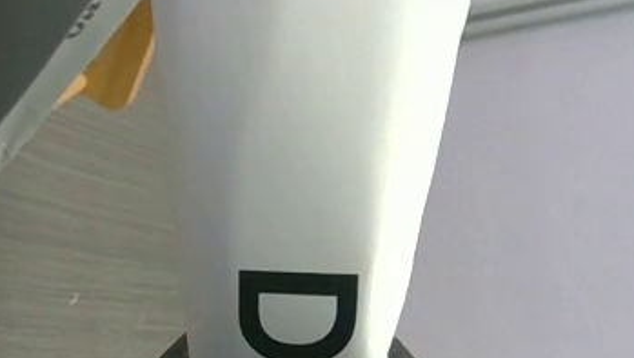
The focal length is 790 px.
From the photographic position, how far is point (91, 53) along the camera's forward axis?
1.112 feet

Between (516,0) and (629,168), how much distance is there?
0.219m

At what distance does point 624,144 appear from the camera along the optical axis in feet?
2.710

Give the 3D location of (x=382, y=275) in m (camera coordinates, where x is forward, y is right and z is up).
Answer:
(0.095, 0.008, -0.012)

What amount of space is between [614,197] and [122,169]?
19.51 inches

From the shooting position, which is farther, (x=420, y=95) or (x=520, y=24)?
(x=520, y=24)

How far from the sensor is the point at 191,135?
92 millimetres

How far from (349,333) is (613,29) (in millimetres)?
838

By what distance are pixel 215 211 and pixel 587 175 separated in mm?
797

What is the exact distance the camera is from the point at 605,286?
80.1cm

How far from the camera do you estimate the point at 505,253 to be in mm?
848

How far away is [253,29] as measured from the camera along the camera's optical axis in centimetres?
8.5

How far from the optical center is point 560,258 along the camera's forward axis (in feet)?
2.706

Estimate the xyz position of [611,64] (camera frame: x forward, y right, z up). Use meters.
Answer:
(0.848, 0.310, 0.119)

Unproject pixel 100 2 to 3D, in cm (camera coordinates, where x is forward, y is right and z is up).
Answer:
(30.3, -8.2, 6.6)

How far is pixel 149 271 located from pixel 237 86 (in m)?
0.663

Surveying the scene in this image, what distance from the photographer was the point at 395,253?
3.76 inches

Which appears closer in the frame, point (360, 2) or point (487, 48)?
point (360, 2)

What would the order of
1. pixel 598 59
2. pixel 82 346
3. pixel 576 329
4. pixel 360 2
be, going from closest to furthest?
pixel 360 2
pixel 82 346
pixel 576 329
pixel 598 59

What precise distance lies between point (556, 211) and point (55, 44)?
641mm

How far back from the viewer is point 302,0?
8.4 centimetres

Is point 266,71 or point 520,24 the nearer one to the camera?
point 266,71

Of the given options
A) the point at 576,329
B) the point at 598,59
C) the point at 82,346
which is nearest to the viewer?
the point at 82,346
